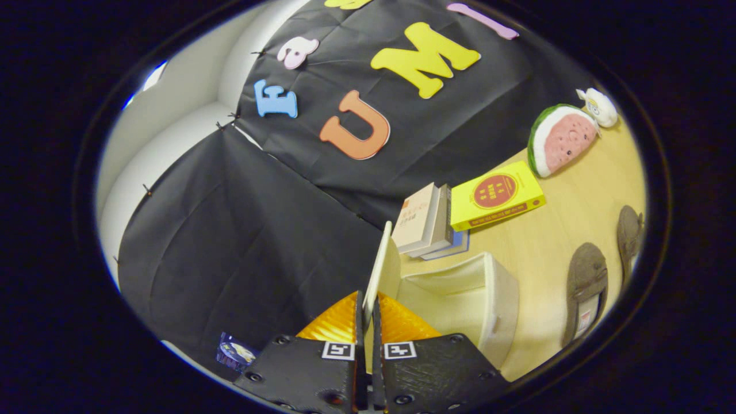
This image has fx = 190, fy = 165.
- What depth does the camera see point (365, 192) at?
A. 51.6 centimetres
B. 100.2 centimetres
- B. 100.2 centimetres
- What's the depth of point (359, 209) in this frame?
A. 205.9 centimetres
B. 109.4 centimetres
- B. 109.4 centimetres
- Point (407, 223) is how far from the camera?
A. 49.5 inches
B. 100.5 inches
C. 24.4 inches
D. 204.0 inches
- C. 24.4 inches
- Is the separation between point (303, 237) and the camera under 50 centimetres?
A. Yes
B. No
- B. No
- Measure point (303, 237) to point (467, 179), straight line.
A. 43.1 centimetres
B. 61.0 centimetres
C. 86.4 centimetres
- C. 86.4 centimetres
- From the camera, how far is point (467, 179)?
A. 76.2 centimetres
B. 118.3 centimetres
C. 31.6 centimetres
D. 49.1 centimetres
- A. 76.2 centimetres
